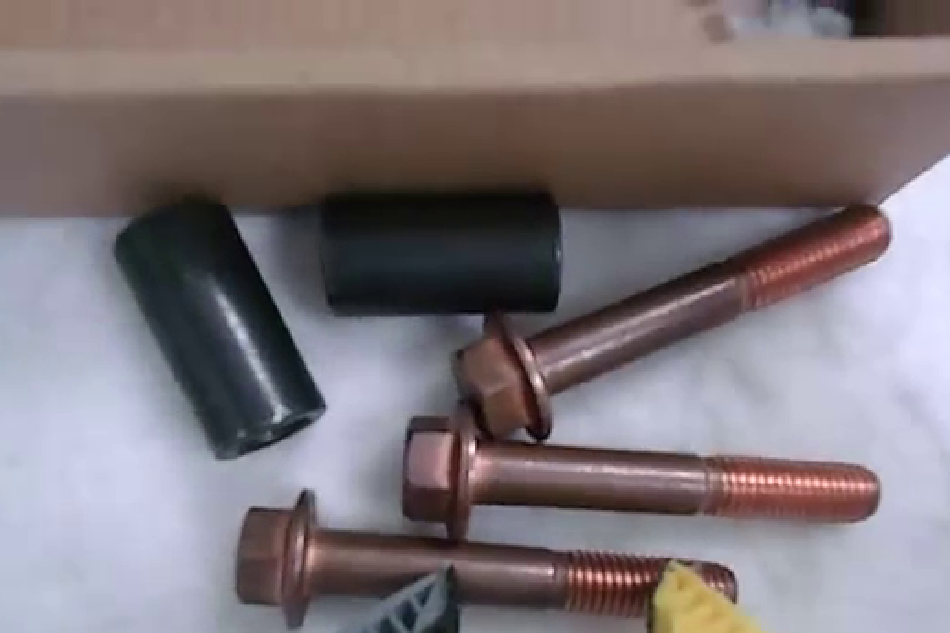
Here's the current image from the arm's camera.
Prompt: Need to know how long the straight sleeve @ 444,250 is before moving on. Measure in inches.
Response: about 1.8 inches

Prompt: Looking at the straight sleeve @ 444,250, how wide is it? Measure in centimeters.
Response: about 2.3 centimeters

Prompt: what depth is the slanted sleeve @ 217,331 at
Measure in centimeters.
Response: about 15.7 centimeters

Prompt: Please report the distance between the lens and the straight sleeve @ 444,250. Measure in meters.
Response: about 0.160 meters

